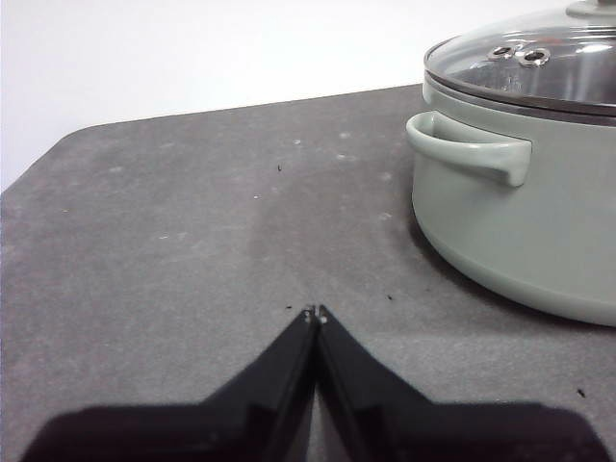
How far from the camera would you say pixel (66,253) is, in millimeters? Approx. 409mm
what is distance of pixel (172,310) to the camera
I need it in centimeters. Approx. 32.5cm
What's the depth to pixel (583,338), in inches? Approx. 10.4in
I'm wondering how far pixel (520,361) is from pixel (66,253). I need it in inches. Approx. 15.2in
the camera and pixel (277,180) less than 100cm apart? Yes
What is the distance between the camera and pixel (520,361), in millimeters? Approx. 254mm
